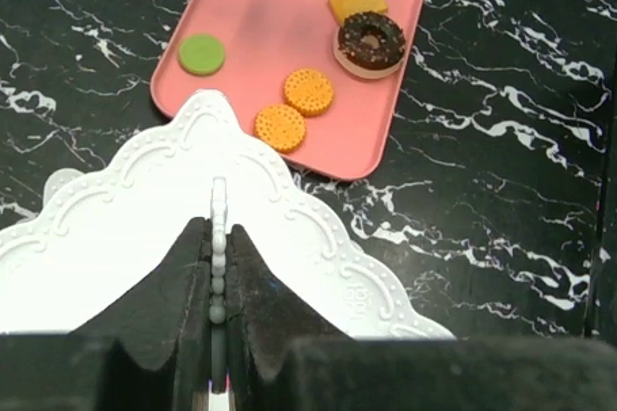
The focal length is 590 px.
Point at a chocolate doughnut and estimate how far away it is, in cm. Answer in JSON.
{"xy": [370, 37], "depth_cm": 57.0}
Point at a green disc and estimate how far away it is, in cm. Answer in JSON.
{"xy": [200, 50], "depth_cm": 56.0}
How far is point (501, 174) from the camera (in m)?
0.55
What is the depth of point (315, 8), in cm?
60.2
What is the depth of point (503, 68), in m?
0.60
